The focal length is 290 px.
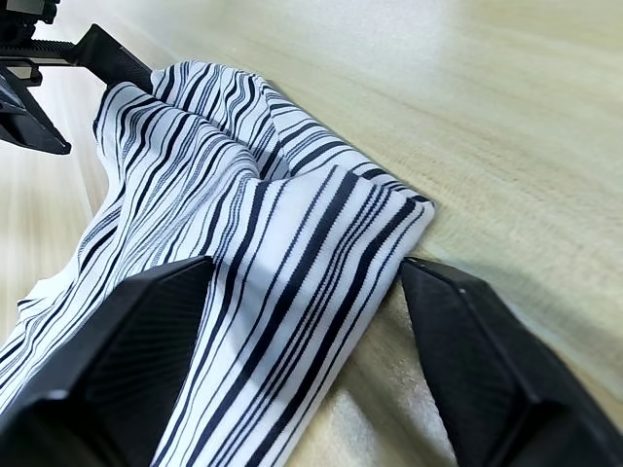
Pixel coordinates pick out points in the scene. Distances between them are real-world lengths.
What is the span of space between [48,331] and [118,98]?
15.5cm

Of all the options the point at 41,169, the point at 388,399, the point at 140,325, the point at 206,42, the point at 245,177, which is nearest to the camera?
the point at 140,325

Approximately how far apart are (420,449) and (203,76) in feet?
0.685

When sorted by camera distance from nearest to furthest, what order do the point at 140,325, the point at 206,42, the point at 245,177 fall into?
the point at 140,325, the point at 245,177, the point at 206,42

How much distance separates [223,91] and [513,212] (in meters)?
0.157

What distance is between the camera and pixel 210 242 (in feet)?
0.380

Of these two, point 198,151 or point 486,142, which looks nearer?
point 486,142

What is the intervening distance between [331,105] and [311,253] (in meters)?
0.070

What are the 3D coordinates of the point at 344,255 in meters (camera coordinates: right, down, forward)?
(0.009, 0.002, 0.091)

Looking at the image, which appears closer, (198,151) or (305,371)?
(305,371)

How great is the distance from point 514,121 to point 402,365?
2.97 inches

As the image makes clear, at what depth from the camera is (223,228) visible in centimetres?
11.4

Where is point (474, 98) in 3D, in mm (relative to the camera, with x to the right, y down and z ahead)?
(49, -47, 91)

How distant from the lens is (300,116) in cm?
12.8

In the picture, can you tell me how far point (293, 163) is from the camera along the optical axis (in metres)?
0.114

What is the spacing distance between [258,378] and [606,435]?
3.30 inches

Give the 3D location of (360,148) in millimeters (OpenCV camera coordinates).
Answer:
(17, -38, 110)

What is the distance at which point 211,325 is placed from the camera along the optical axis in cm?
10.8

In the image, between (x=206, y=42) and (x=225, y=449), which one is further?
(x=206, y=42)

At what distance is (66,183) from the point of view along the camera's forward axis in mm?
291

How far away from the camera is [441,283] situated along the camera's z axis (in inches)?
2.60

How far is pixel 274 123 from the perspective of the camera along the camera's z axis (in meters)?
0.132

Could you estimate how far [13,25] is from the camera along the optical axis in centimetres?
15.4
